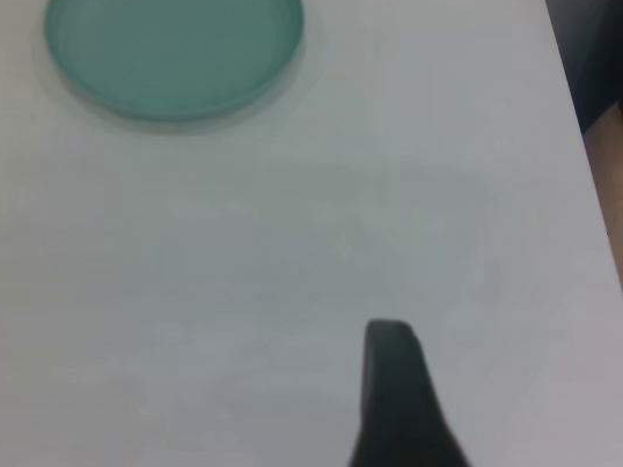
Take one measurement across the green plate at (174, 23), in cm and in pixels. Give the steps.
Actual span ~ 20.4 cm
Edges: (45, 25), (302, 25)
Apparent span = 302 - 45 = 257 px
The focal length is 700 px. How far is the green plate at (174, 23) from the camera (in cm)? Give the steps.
Depth = focal length * actual span / apparent span = 700 * 20.4 / 257 = 55.6 cm
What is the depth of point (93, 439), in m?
0.41
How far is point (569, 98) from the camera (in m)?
0.55
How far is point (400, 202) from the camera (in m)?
0.50
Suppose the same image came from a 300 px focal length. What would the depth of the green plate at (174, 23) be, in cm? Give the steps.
Depth = focal length * actual span / apparent span = 300 * 20.4 / 257 = 23.8 cm
